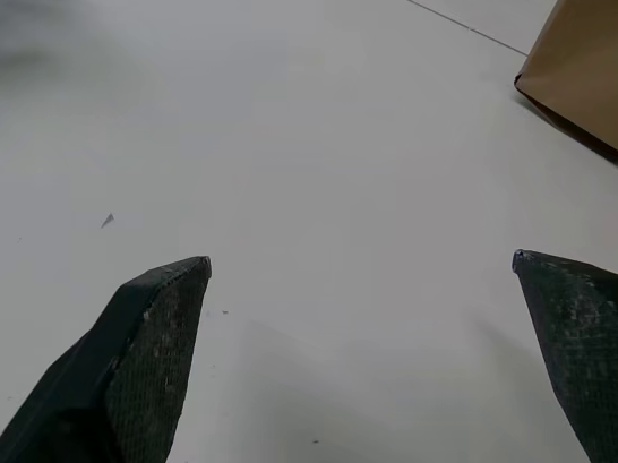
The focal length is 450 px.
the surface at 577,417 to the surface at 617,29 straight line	0.17 meters.
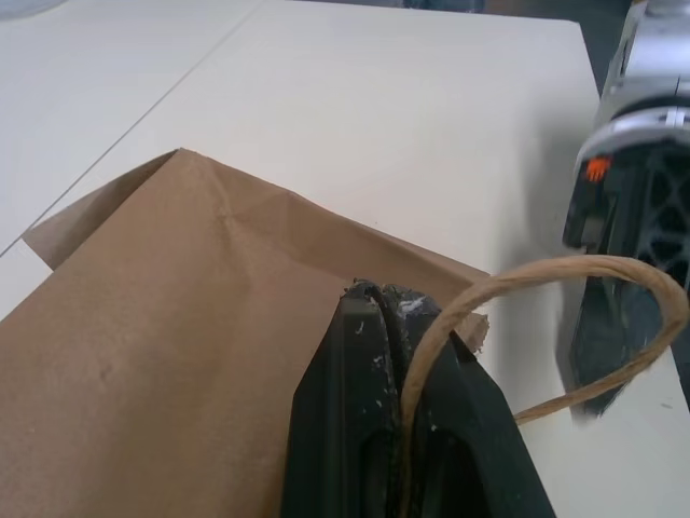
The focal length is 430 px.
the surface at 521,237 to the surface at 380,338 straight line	0.21 meters.
